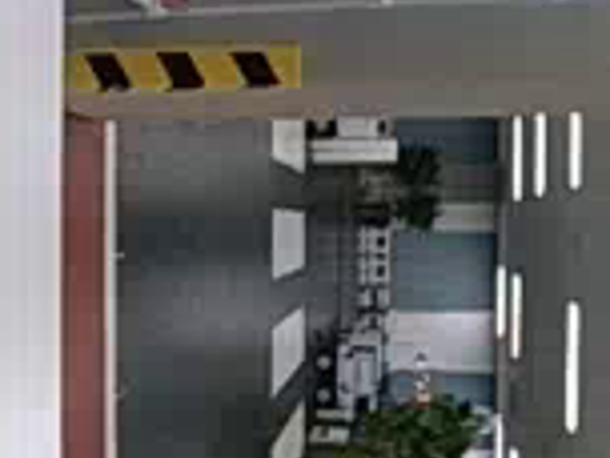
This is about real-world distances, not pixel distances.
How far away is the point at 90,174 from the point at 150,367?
1.063 metres

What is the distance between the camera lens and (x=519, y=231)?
920.9 centimetres

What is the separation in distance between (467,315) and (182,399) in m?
5.920

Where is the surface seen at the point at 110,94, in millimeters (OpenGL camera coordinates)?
(-521, 358, -2318)

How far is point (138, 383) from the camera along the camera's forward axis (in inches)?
138.71

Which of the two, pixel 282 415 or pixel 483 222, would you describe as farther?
pixel 483 222

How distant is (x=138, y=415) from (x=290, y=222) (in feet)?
14.352

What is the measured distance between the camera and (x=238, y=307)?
551.1 cm

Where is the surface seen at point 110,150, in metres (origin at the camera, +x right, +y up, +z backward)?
(-0.708, 0.283, -3.147)

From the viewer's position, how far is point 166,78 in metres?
2.189

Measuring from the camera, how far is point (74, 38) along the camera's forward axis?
2.175 meters

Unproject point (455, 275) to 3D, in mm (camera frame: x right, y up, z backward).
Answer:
(1655, -514, -9658)

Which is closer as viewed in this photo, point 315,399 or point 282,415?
point 282,415

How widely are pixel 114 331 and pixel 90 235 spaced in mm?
446

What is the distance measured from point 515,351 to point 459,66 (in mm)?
7597

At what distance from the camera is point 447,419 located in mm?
9293

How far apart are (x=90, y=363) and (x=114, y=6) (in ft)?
4.404

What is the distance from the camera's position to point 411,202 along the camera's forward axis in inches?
383.52

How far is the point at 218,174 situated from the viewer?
498.2cm

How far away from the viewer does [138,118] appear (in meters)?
2.881
